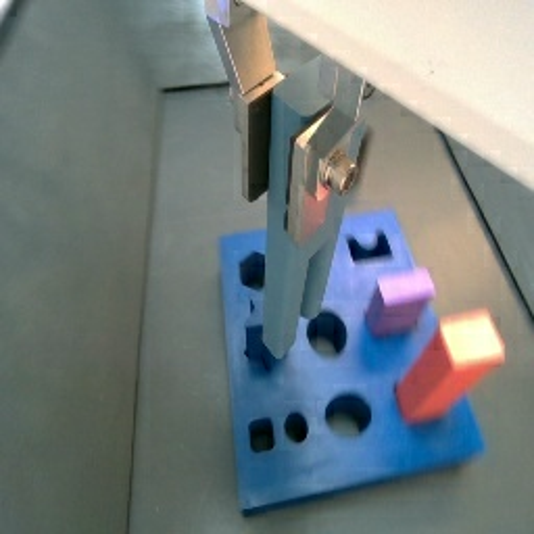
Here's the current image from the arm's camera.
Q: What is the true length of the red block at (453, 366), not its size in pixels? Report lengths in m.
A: 0.106 meters
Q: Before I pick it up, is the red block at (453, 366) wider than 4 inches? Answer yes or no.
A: no
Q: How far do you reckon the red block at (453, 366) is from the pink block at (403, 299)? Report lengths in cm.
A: 8.4 centimeters
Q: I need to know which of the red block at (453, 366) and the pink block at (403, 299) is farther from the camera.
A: the pink block
